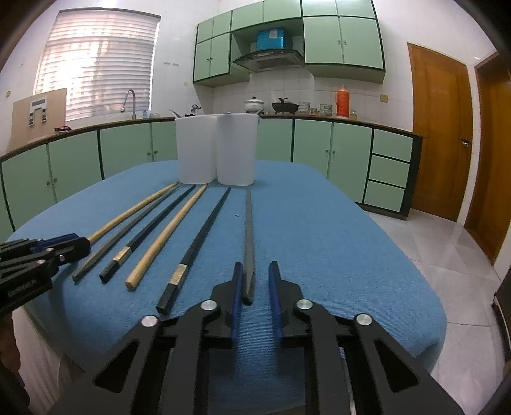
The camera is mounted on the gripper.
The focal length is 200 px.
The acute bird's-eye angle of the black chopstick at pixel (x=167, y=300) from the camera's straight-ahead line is 13°.
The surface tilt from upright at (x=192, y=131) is 2°.
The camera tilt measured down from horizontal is 22°.
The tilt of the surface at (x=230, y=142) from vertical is 2°.
